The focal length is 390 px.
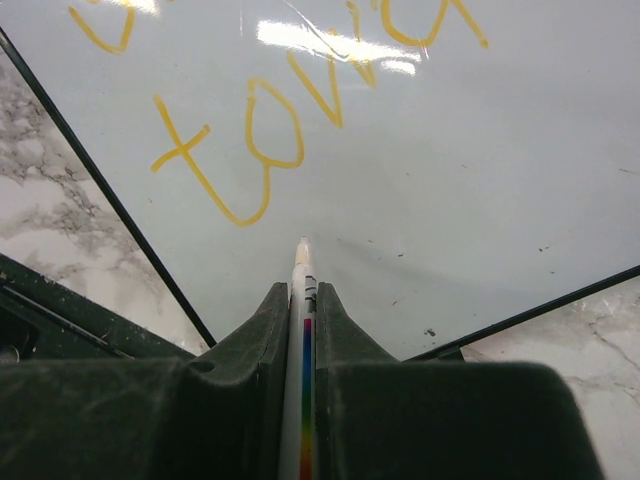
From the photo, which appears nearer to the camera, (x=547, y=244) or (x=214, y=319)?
(x=547, y=244)

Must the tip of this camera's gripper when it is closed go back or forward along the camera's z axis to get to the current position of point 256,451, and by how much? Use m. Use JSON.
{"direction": "back", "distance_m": 0.077}

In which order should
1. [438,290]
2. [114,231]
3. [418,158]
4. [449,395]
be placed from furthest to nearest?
1. [114,231]
2. [438,290]
3. [418,158]
4. [449,395]

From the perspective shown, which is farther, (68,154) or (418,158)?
(68,154)

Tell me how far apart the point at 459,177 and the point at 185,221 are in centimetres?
14.6

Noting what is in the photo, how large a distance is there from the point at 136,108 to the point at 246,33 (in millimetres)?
67

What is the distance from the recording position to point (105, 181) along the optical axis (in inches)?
8.23

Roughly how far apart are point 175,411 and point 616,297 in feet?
0.88

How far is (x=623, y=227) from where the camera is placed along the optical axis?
20.0 centimetres

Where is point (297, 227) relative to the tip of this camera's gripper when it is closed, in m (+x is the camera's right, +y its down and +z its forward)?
(-0.008, -0.028, 0.062)

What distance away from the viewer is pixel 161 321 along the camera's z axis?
0.32 metres

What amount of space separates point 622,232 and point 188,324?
0.29 m

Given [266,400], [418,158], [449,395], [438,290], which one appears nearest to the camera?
[449,395]

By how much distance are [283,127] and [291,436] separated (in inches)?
5.71

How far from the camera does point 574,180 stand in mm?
193

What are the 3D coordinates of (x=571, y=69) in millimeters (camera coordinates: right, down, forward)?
(113, -78, 176)

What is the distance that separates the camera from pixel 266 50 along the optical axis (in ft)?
0.59

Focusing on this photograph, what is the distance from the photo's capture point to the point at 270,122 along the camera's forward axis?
19.3 cm

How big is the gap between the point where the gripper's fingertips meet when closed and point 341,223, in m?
0.07

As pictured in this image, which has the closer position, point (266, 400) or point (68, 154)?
point (266, 400)

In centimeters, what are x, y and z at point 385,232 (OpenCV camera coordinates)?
(3.3, -0.5, 20.9)

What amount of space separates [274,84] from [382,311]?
0.13 metres

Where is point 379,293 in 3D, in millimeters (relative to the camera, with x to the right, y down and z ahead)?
(32, 29, 222)

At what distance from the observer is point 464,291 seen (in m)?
0.22

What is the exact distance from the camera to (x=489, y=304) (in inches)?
8.67

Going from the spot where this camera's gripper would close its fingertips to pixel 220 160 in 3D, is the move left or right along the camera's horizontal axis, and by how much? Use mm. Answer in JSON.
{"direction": "left", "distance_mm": 46}

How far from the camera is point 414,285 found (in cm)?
21.9
